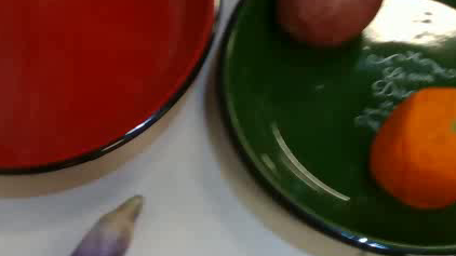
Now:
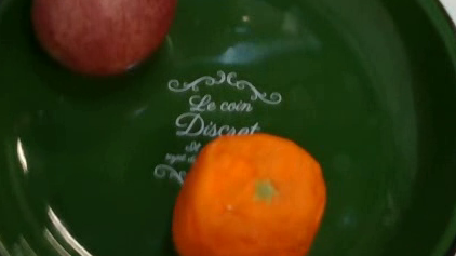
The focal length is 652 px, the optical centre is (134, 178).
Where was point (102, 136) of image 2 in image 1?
[316, 91]
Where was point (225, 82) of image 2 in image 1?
[413, 59]
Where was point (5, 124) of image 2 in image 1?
[249, 76]
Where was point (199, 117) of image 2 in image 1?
[392, 83]
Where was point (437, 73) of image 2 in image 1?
out of view
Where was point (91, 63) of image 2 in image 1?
[321, 34]
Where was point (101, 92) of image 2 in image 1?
[316, 60]
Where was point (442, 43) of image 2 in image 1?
out of view
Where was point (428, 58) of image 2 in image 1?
out of view
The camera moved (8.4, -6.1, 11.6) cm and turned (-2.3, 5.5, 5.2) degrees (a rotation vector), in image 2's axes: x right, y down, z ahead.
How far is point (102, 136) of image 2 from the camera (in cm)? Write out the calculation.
In image 1: (316, 91)
Lens distortion: small
Without the rotation = (316, 91) rotated by (2.3, -5.5, -5.2) degrees = (242, 53)
Shift in x = 242 - 102 = 140 px
Pixels from centre = 242 - 134 = 108 px
Depth = (focal length * move right - pixels from centre * move ahead) / shift = (652 * 8.4 - 108 * 11.6) / 140 = (5476.8 - 1252.8) / 140 = 4224 / 140 = 30.2 cm
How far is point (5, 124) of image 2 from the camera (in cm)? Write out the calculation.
In image 1: (249, 76)
Lens distortion: small
Without the rotation = (249, 76) rotated by (2.3, -5.5, -5.2) degrees = (175, 43)
Shift in x = 175 - 5 = 170 px
Pixels from centre = 175 - 134 = 41 px
Depth = (focal length * move right - pixels from centre * move ahead) / shift = (652 * 8.4 - 41 * 11.6) / 170 = (5476.8 - 475.6) / 170 = 5001.2 / 170 = 29.4 cm
